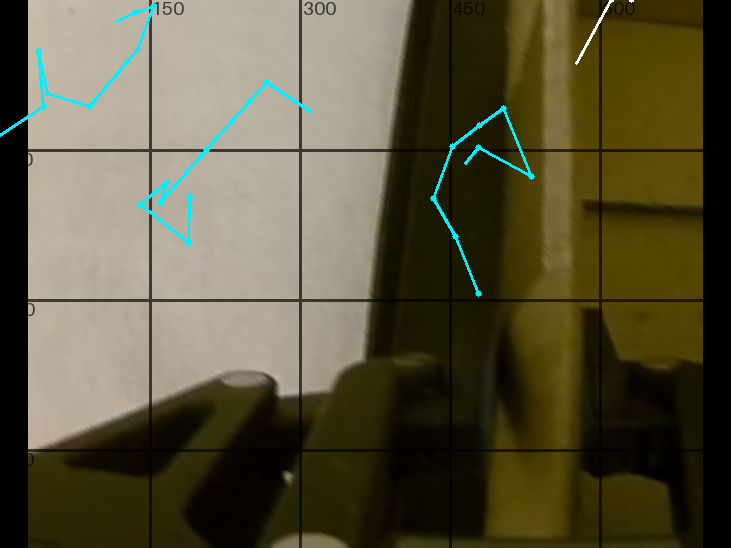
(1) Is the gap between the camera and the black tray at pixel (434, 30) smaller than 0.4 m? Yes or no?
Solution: yes
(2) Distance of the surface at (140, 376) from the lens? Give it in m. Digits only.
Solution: 0.222
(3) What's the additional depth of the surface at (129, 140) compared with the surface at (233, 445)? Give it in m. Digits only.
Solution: 0.161
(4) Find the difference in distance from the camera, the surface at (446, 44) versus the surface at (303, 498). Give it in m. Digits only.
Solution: 0.171
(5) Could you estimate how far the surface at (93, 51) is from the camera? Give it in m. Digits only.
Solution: 0.259
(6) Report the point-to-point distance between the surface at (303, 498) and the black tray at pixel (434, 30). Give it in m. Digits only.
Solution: 0.202
